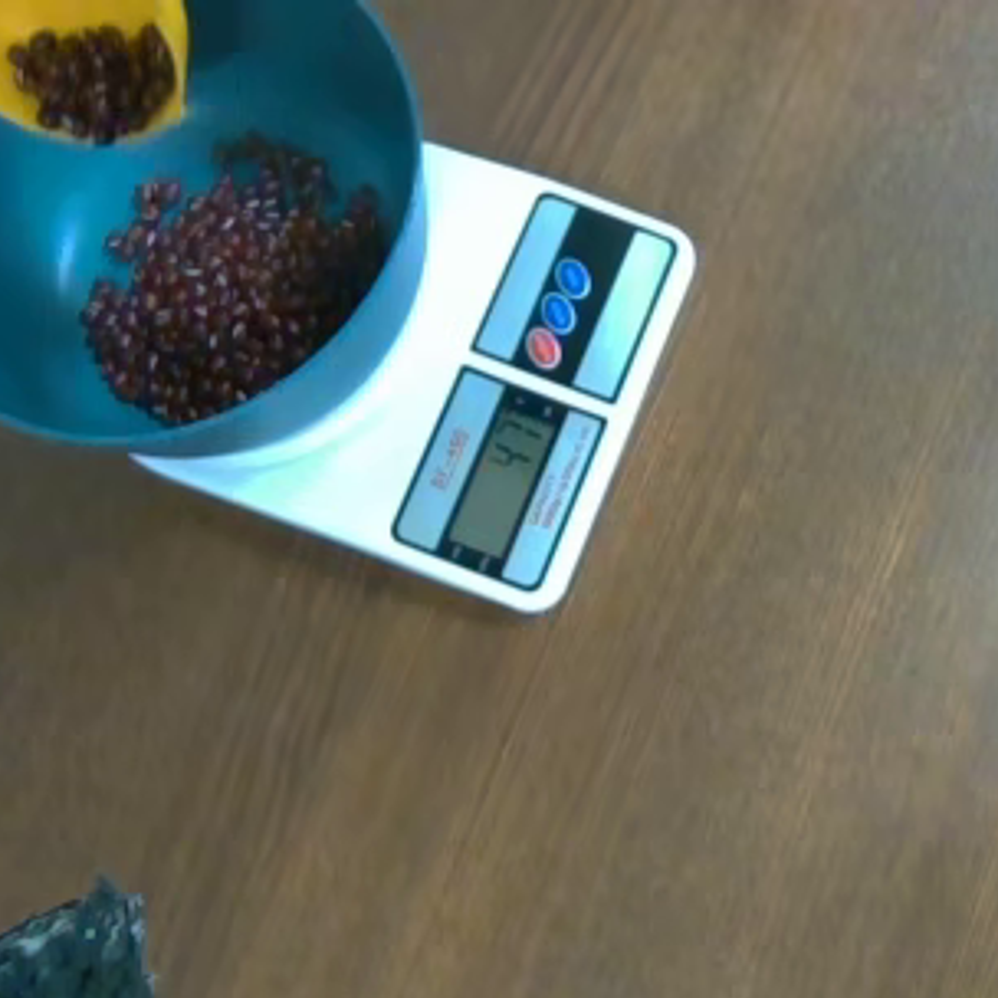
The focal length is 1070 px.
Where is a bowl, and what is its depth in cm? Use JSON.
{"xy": [8, 198], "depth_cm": 35.6}
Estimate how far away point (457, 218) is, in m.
0.393
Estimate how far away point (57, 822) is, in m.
0.379
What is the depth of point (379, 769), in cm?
37.5
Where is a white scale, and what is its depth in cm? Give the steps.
Pixel: (451, 474)
Opposite edges: (348, 541), (495, 165)
Span in pixels = sqrt((495 - 348)^2 + (541 - 165)^2) = 404 px
Physical span: about 15.1 cm
Distance = focal length * physical span / span in pixels = 1070 * 15.1 / 404 = 40.0 cm
